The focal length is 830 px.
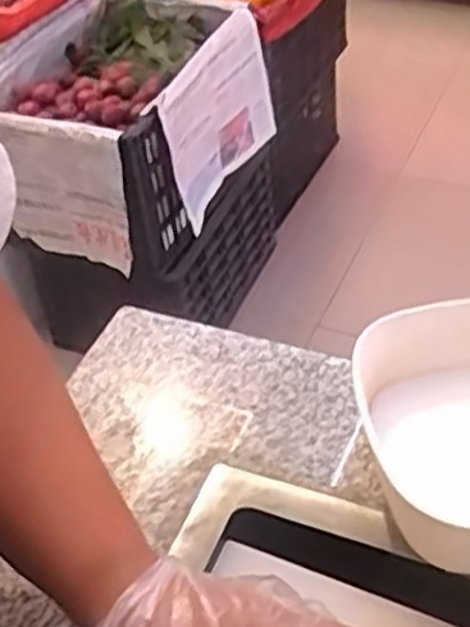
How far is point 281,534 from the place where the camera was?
48.3 centimetres

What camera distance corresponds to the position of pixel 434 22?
2.627 m

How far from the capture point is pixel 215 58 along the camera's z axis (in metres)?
1.482

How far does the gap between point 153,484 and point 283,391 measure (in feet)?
0.368

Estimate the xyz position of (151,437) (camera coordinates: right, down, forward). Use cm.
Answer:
(-5.5, 8.2, 54.0)

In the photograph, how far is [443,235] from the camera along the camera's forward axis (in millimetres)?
2101

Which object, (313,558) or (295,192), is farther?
(295,192)

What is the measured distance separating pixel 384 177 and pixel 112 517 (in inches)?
77.94

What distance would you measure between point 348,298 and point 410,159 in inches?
17.16

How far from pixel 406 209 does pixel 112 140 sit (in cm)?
112.7

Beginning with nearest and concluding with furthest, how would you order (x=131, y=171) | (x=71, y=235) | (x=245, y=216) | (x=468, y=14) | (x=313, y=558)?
(x=313, y=558)
(x=131, y=171)
(x=71, y=235)
(x=245, y=216)
(x=468, y=14)

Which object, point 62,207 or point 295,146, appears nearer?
point 62,207

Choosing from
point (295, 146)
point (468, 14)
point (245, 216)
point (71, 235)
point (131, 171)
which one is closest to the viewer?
point (131, 171)

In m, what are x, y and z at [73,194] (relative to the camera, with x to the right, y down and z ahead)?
(-0.270, -0.199, 1.398)

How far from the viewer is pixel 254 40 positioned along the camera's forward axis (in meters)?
1.573

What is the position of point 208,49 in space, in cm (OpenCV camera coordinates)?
(-4.7, -45.9, 146.4)

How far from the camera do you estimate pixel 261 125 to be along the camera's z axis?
168.0 centimetres

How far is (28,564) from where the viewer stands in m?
0.381

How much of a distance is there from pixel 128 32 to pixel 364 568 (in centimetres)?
139.8

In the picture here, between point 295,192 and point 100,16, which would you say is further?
point 295,192

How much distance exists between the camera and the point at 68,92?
1490mm

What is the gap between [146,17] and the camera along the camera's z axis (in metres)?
1.654

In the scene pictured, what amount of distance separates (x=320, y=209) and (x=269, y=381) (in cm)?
172.1
